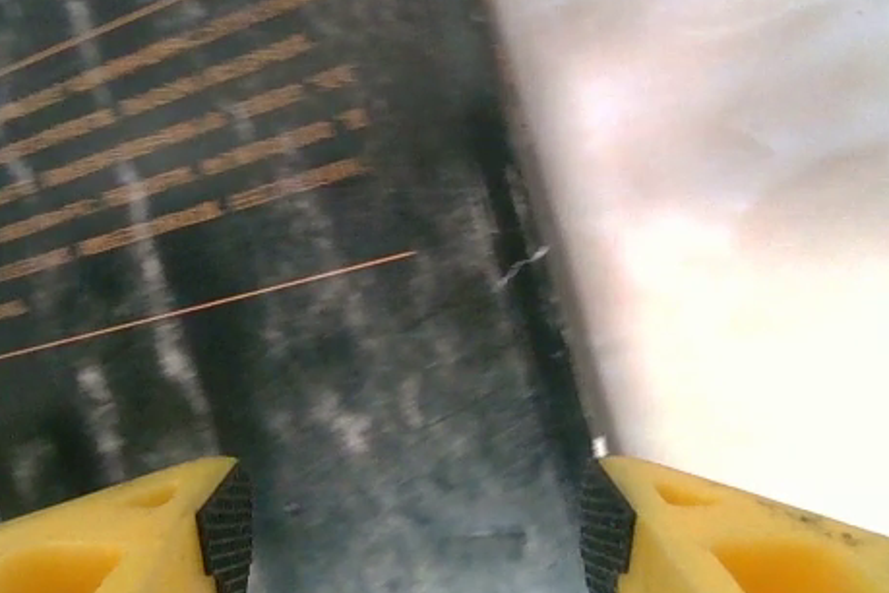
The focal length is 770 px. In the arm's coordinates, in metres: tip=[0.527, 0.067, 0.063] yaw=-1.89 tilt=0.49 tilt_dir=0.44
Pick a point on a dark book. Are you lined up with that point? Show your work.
Dark book: at (144, 43)
Spot straight below the gripper: (490, 400)
Offset right in the picture ≈ -0.064 m
Offset up in the picture ≈ 0.061 m
Picture right, in the arm's axes = (cos(yaw), sin(yaw)) = (cos(-1.89), sin(-1.89)) = (-0.314, -0.949)
Picture up, in the arm's axes = (-sin(yaw), cos(yaw)) = (0.949, -0.314)
Move = offset right × picture right + offset up × picture up = -0.064 × (-0.314, -0.949) + 0.061 × (0.949, -0.314) = (0.078, 0.042) m
Target = tip + move = (0.527, 0.067) + (0.078, 0.042) = (0.605, 0.109) m
Length of the move = √(0.078² + 0.042²) = 0.089 m
Lined up (within 0.02 m)? 0.089 ≥ 0.02, so no
